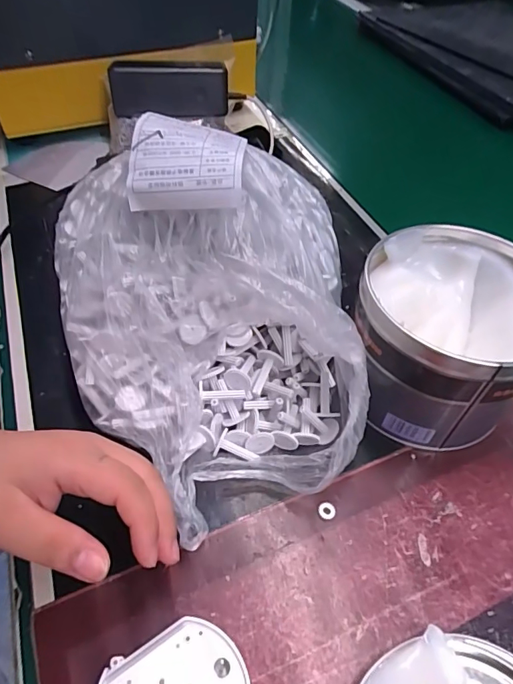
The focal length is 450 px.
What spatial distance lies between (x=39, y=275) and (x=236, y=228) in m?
0.246

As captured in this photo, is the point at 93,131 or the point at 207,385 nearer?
the point at 207,385

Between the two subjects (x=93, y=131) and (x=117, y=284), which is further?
(x=93, y=131)

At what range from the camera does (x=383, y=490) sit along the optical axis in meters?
0.302

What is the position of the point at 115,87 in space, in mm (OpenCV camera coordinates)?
(-165, -298, 530)

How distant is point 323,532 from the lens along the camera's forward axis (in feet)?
0.934

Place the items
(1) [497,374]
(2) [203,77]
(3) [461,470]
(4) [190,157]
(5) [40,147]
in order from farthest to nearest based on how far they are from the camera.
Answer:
(5) [40,147]
(2) [203,77]
(3) [461,470]
(4) [190,157]
(1) [497,374]

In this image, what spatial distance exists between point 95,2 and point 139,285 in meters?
0.511

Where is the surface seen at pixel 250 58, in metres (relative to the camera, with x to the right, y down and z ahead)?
(-0.008, -0.397, 0.631)

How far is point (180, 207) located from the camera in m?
0.281

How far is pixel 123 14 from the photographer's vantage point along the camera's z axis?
64.9 centimetres

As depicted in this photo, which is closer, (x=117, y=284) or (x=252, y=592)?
(x=252, y=592)

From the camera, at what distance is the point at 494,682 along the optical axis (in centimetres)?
23.8

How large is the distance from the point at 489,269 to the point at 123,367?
0.884 ft

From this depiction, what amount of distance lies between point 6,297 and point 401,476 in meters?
0.368

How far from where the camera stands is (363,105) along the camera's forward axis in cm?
119.1

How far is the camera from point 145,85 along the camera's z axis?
51.0cm

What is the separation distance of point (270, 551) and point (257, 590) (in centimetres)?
2.3

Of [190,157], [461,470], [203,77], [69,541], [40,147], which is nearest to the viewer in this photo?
[69,541]

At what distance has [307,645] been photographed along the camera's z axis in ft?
0.805

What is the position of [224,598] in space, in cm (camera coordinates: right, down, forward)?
(-1.9, 14.7, 25.9)

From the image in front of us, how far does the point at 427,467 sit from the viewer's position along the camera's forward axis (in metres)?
0.314

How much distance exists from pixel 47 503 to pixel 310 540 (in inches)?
6.15
